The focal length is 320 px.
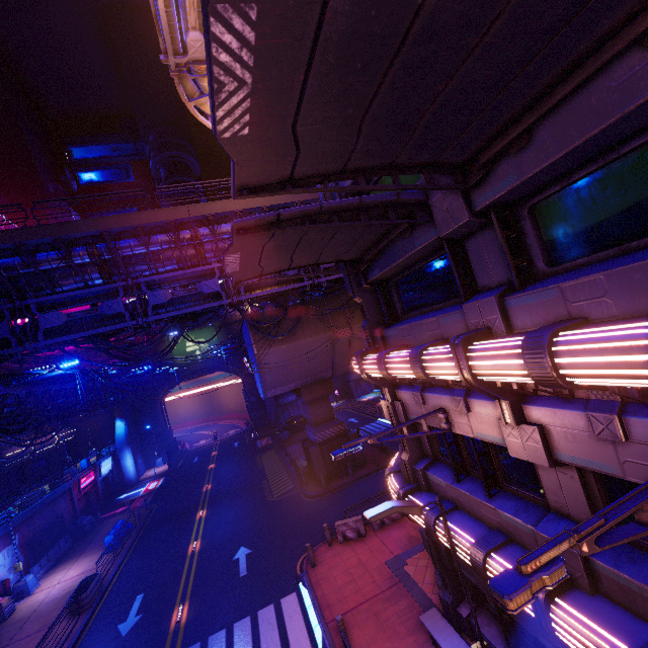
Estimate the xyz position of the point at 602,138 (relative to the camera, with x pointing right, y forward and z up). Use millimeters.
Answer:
(3545, 4117, 2361)

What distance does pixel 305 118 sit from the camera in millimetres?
3604

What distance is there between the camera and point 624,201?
4.50 meters

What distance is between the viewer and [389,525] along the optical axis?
17.1m

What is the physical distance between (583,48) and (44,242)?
20080 millimetres

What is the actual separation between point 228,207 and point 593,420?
17.4 m

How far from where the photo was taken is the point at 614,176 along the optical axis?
4.53 metres

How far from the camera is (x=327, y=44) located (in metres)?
2.78

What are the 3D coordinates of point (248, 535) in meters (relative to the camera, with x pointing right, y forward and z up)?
(-4.84, 20.78, -13.54)

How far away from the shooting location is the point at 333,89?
331 centimetres

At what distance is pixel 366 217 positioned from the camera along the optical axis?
662cm

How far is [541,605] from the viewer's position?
5699 mm

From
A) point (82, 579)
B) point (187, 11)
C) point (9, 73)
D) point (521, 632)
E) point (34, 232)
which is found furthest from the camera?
point (9, 73)

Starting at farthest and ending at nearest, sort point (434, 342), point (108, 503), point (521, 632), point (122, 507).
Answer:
point (108, 503), point (122, 507), point (521, 632), point (434, 342)

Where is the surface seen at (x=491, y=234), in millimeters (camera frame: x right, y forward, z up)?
(3253, 6289, 1739)

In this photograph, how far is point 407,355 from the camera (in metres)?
8.02

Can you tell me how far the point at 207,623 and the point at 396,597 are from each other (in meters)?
8.59

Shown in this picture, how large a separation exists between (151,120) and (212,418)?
61.2 m

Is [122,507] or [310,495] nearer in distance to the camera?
[310,495]

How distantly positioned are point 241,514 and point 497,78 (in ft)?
90.4

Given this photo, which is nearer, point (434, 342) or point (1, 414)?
point (434, 342)

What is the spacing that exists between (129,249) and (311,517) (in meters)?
19.1

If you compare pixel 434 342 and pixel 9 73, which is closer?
pixel 434 342
